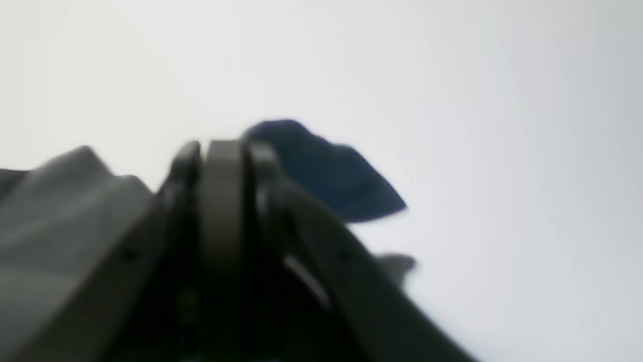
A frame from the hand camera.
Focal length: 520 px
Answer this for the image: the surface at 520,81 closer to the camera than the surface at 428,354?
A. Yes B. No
B.
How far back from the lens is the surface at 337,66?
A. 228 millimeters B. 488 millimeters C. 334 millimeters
C.
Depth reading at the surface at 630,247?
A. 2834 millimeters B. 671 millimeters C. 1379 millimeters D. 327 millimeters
D.
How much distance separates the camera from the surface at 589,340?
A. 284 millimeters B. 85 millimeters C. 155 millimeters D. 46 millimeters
A.
